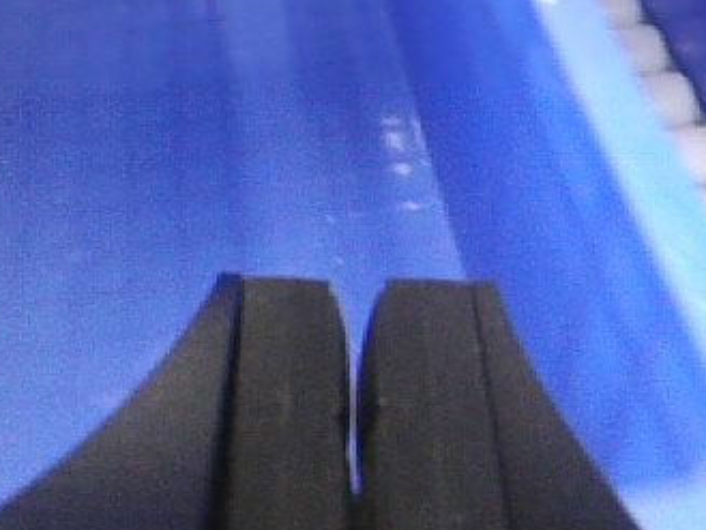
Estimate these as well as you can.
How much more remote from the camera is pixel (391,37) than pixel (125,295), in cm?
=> 8.6
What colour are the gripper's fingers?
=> Dark grey or black
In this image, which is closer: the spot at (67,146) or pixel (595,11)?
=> pixel (595,11)
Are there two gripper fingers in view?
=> Yes, two
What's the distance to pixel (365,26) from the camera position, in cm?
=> 49.6
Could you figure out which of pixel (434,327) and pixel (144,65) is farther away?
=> pixel (144,65)
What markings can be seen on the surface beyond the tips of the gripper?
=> There are a few small, irregular whitish marks or glints on it.
